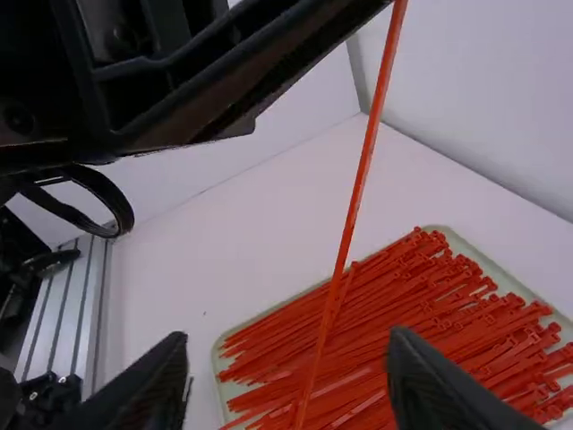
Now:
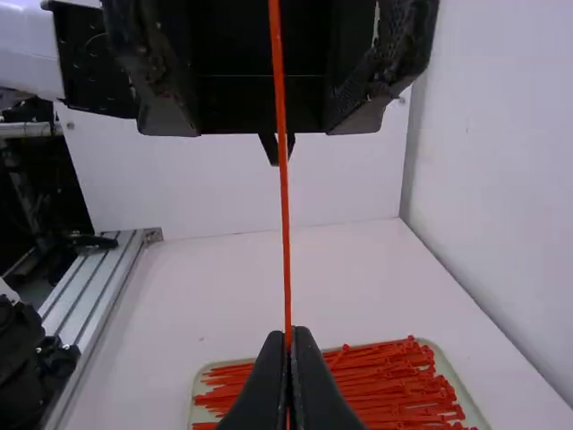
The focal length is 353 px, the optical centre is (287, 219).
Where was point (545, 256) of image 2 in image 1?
[532, 89]
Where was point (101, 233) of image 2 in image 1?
[58, 247]
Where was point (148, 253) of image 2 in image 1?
[116, 247]
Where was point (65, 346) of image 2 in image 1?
[62, 379]
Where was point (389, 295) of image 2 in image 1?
[379, 194]
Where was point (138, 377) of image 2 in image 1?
hidden
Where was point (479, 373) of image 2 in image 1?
[496, 237]
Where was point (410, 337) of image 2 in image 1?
[416, 228]
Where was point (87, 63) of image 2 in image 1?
moved
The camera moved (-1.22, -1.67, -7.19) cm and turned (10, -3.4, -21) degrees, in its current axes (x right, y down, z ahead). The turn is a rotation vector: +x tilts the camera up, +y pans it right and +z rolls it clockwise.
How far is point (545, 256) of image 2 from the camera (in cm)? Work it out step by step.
Match in image 1: (532, 89)
Lens distortion: small
With the camera's turn undone = (532, 89) rotated by (-10, 3.4, 21) degrees = (577, 250)
Shift in x = 577 - 545 = 32 px
Pixels from centre = 577 - 287 = 290 px
Depth = (focal length · move right - pixels from centre · move ahead) / shift = (353 · (-1.22) - 290 · (-7.19)) / 32 = (-430.66 - (-2085.1)) / 32 = 1654.44 / 32 = 51.7 cm
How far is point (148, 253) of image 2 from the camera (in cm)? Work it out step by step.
Match in image 1: (116, 247)
Lens distortion: small
With the camera's turn undone = (116, 247) rotated by (-10, 3.4, 21) degrees = (129, 248)
Shift in x = 129 - 148 = -19 px
Pixels from centre = 129 - 287 = -158 px
Depth = (focal length · move right - pixels from centre · move ahead) / shift = (353 · (-1.22) - (-158) · (-7.19)) / (-19) = (-430.66 - 1136.02) / (-19) = -1566.68 / (-19) = 82.5 cm
